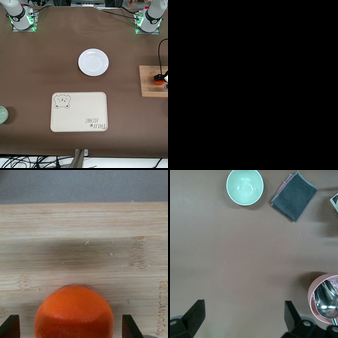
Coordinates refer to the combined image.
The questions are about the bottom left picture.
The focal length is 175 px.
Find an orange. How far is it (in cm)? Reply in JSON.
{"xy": [74, 321], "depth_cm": 14.3}
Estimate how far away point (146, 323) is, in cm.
20.0
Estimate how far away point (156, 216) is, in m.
0.178
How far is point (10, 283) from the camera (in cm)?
18.7
